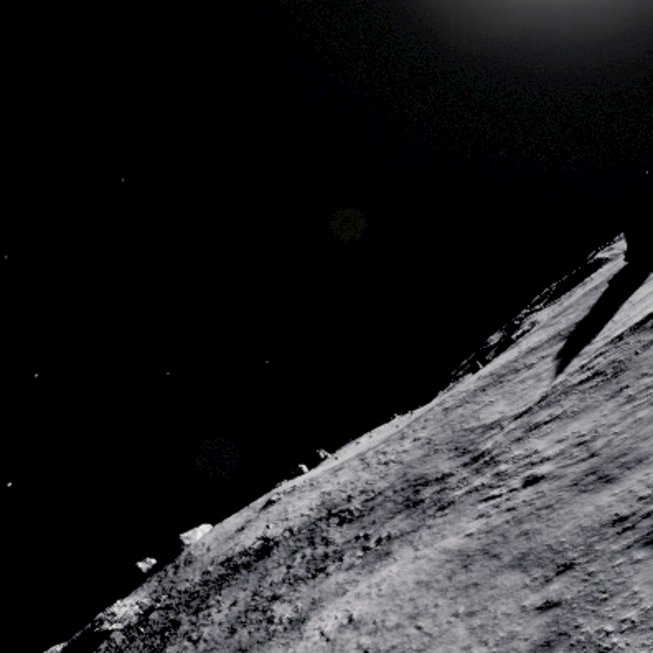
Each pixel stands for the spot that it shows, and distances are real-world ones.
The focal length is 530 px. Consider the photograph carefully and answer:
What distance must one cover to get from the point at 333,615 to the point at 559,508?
10231mm

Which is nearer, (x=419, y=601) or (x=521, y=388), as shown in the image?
(x=419, y=601)

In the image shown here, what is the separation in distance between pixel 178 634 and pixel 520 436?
29067mm

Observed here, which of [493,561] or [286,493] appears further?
[286,493]

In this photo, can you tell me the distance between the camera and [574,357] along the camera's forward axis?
3137cm

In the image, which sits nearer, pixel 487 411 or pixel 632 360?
pixel 632 360

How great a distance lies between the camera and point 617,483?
39.5ft

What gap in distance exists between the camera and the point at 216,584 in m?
43.6

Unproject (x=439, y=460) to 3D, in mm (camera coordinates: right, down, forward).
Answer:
(6666, 8131, 32196)

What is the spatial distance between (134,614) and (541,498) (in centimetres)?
5136

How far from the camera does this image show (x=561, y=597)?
9346mm

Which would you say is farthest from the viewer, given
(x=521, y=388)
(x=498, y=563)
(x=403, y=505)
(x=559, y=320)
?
(x=559, y=320)

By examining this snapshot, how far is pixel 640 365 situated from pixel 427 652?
42.3 ft

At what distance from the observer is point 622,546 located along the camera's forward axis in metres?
9.39

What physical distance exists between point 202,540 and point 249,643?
46501 mm

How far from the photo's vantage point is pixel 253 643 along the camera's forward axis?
2464cm

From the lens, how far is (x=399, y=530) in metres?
24.1

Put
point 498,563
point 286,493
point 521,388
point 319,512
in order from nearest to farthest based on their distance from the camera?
1. point 498,563
2. point 521,388
3. point 319,512
4. point 286,493

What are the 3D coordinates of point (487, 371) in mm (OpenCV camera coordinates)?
(15662, 4583, 53232)

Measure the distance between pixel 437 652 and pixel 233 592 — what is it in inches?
1181

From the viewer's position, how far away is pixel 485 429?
104ft

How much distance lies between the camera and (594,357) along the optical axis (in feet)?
88.2

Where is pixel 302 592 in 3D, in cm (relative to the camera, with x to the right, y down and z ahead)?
(-129, 1358, 2678)
